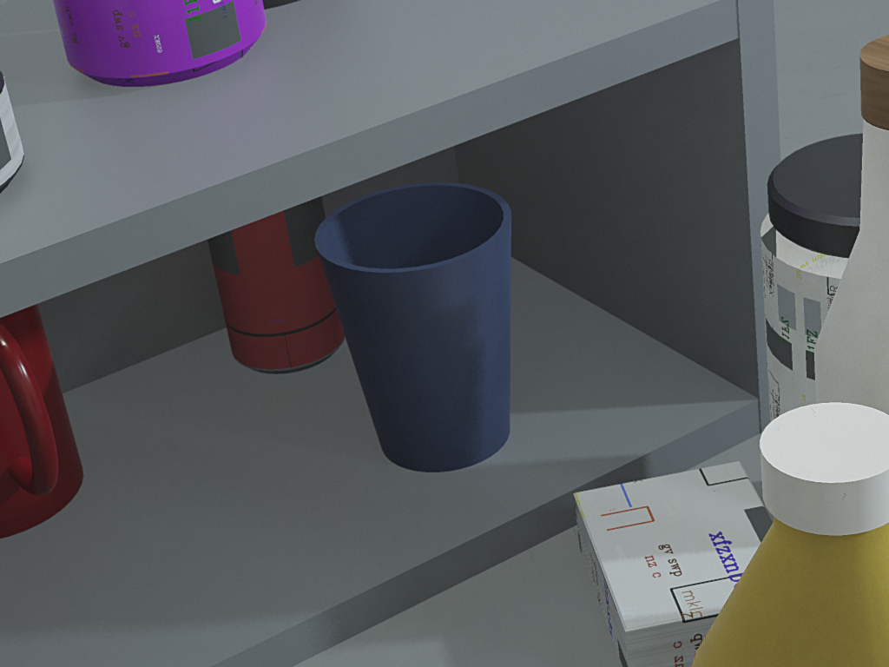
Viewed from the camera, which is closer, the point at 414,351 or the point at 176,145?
the point at 176,145

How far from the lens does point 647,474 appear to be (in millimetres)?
725

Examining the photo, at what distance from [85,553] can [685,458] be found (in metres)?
0.242

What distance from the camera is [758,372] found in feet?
2.421

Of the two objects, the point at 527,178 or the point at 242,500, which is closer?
the point at 242,500

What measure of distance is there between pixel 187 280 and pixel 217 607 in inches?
8.41

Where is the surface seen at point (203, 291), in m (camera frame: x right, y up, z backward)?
(-0.112, 0.020, -0.846)

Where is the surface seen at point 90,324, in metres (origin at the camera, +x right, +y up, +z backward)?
(-0.160, 0.004, -0.820)

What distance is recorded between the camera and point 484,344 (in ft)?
2.304

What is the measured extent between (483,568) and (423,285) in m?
0.112

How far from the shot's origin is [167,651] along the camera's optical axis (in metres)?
0.651

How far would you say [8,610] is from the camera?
0.686 metres

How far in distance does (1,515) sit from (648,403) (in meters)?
0.266

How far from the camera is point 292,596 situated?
0.670m

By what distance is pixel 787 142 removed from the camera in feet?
3.270

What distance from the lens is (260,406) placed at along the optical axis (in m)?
0.792

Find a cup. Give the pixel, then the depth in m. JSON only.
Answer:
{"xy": [426, 317], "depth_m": 0.684}

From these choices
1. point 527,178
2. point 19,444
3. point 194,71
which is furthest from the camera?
point 527,178
